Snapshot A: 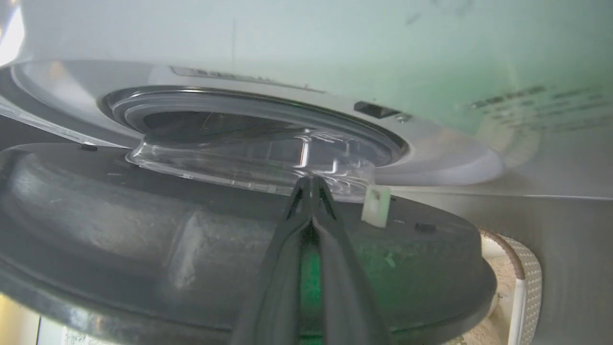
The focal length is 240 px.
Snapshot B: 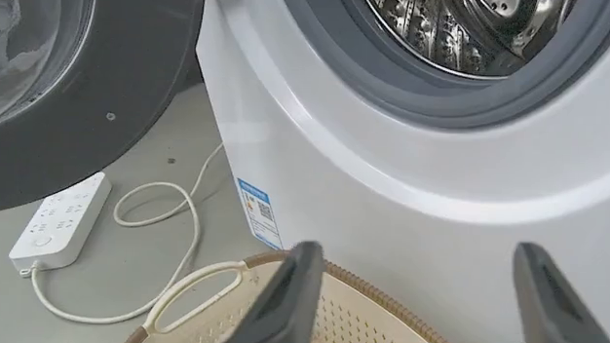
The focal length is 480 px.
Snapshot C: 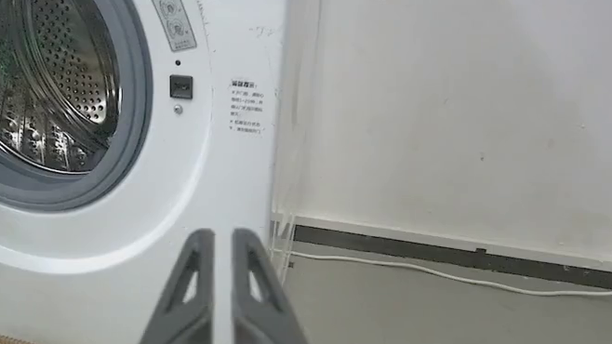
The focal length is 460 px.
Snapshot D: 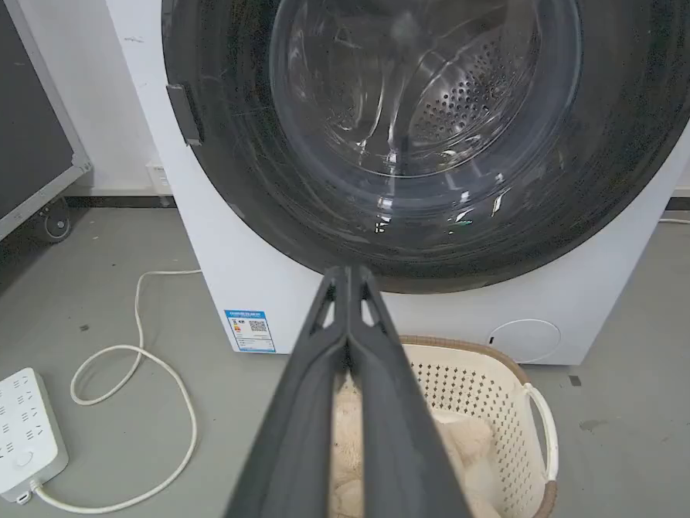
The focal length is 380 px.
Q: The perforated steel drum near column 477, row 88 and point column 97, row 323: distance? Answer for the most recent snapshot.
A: 34.1 inches
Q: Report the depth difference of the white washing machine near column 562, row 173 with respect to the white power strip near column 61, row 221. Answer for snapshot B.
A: -22.8 inches
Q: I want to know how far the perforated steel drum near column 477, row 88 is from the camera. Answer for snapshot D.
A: 16.0 inches
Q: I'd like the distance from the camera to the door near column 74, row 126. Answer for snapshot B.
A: 19.9 inches
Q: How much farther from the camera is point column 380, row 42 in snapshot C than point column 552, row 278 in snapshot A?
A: 20.9 inches
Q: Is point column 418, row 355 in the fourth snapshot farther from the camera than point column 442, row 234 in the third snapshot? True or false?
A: False
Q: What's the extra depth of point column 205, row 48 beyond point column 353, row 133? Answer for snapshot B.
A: 4.3 inches
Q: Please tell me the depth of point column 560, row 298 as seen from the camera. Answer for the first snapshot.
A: 14.4 inches
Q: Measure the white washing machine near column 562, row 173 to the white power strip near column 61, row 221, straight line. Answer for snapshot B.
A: 32.7 inches
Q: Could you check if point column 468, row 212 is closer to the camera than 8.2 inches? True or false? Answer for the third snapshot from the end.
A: False
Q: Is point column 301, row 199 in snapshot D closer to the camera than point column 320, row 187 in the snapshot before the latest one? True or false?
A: True
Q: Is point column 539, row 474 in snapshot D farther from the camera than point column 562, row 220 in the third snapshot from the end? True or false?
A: True
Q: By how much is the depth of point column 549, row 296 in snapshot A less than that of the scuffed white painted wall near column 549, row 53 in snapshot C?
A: 20.4 inches
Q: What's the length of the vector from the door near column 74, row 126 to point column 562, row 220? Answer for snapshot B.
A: 17.5 inches
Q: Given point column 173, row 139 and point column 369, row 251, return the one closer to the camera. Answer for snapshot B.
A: Point column 369, row 251
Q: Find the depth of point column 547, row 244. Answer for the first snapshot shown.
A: 15.1 inches
